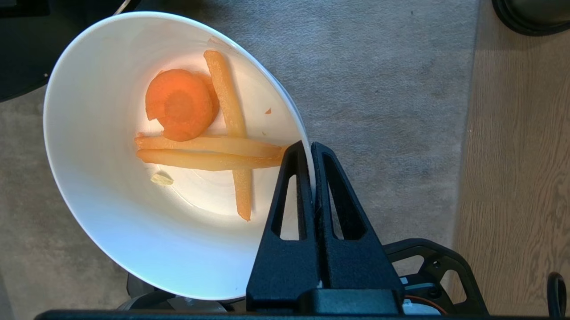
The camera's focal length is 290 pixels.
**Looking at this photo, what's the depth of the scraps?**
13.6 cm

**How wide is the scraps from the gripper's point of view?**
3.4 cm

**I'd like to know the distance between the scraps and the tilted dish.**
6.7 cm

